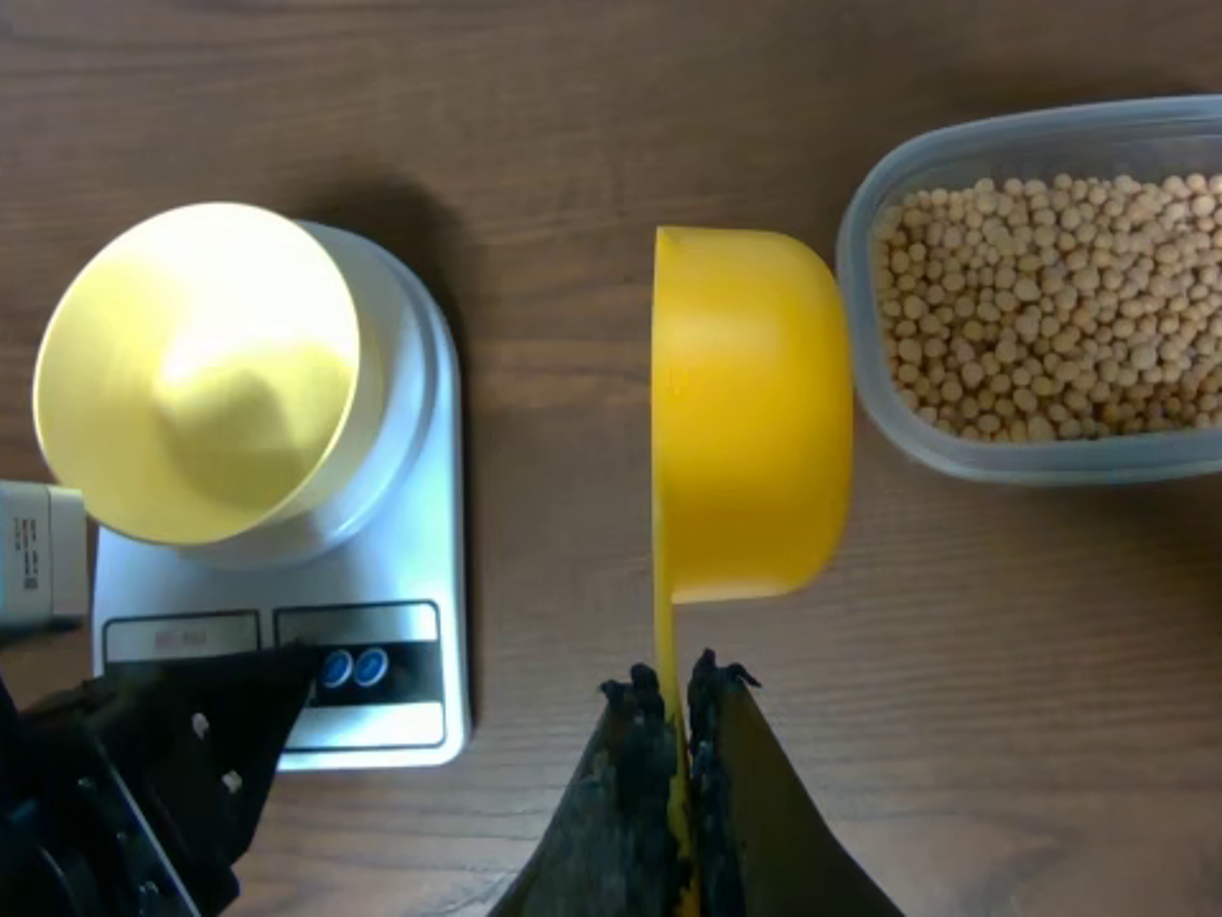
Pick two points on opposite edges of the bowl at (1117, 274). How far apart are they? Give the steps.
True size: about 12.2 cm
Endpoints: (1092, 106), (1149, 481)
Apparent size = sqrt((1149 - 1092)^2 + (481 - 106)^2) = 379 px
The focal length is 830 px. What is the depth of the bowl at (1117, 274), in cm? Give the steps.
Depth = focal length * true size / apparent size = 830 * 12.2 / 379 = 26.7 cm
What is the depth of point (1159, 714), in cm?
29.7
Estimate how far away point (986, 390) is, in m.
0.269
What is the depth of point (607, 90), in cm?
37.4
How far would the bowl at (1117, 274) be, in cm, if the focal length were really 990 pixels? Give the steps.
Depth = focal length * true size / apparent size = 990 * 12.2 / 379 = 31.9 cm
